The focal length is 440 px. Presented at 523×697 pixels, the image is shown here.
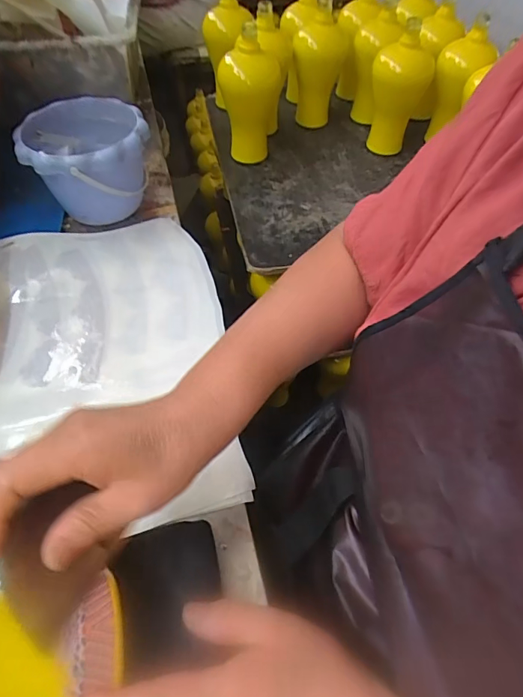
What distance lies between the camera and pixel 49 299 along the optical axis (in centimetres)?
50.9

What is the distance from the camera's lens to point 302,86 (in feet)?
2.739

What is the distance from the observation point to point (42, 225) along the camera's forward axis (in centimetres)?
61.0

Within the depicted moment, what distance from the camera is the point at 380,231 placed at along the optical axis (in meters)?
0.318

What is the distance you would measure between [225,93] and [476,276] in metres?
0.670

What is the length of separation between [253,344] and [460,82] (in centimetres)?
72.6

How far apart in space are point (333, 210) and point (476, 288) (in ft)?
1.810

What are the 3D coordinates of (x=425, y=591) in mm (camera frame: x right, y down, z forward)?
(80, 119, 215)

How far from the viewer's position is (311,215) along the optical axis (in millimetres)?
729

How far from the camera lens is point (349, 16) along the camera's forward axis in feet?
2.886

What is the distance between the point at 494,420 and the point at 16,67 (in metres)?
0.796

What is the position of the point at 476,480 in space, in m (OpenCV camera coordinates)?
(0.100, 0.062, 0.205)

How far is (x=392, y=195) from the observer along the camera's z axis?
1.029 ft

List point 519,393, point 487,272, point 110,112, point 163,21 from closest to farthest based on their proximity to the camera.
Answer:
point 519,393 → point 487,272 → point 110,112 → point 163,21

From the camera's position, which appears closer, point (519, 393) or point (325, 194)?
point (519, 393)

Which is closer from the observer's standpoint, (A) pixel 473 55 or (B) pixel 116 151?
(B) pixel 116 151

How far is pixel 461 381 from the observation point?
212 mm

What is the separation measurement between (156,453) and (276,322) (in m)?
0.132

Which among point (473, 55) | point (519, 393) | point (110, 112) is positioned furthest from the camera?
point (473, 55)

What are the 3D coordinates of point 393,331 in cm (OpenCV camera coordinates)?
(7.9, -1.0, 26.3)

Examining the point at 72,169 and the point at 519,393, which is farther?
the point at 72,169

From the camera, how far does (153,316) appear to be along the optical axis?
49.6 cm

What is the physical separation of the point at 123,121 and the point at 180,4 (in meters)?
1.663
